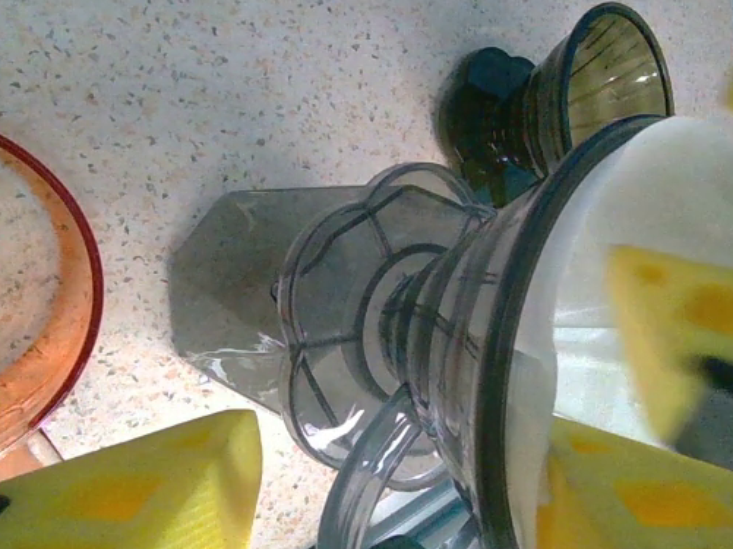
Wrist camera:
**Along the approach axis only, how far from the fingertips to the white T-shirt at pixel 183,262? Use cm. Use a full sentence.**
There isn't a white T-shirt in this view.

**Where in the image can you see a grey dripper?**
394,322

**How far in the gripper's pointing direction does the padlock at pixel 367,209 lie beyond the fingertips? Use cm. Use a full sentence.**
I can't tell, because I don't see any padlock.

